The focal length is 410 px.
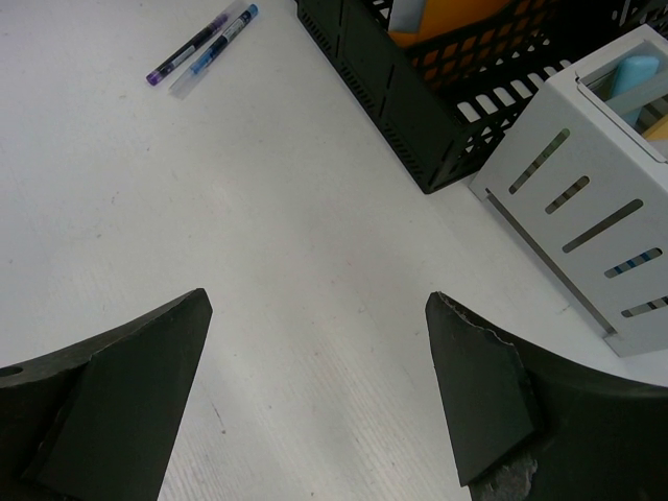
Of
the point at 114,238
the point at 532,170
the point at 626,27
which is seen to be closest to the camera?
the point at 532,170

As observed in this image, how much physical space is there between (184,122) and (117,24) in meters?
0.148

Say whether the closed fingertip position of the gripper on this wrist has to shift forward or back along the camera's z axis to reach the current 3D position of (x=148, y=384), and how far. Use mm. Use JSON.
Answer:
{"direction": "back", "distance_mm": 46}

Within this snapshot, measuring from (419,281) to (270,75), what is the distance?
0.251 metres

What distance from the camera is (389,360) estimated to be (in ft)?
1.015

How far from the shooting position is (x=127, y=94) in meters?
0.384

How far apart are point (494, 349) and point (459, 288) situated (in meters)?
0.253

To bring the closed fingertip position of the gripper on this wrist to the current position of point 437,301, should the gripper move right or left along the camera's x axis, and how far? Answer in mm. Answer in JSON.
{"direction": "right", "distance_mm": 42}

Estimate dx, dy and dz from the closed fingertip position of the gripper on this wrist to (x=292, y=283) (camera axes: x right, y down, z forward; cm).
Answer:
(-2.7, 0.5, 17.7)

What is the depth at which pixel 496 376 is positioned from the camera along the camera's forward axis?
0.089 metres

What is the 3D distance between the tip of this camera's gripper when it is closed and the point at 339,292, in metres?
0.178

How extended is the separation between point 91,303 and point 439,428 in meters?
0.276

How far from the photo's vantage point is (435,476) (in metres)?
0.281

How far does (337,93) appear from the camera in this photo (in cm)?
40.5

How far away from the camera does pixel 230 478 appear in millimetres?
271

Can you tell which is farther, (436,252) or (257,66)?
(257,66)

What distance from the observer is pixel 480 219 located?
0.363 meters

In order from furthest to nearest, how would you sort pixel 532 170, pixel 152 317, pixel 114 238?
pixel 114 238 → pixel 532 170 → pixel 152 317

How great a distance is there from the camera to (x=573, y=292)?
1.125 ft

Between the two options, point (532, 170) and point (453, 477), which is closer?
point (453, 477)

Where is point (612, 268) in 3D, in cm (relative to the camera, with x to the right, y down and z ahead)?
(19.7, 0.9, 28.7)

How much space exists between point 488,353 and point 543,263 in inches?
11.71

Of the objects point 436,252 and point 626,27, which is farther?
point 626,27

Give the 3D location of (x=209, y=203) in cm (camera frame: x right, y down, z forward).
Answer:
(-10.6, -4.6, 34.8)

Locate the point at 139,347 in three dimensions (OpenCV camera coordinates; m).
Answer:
(-0.047, 0.022, 0.098)

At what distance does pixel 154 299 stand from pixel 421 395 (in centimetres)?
21.4

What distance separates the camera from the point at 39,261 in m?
0.316
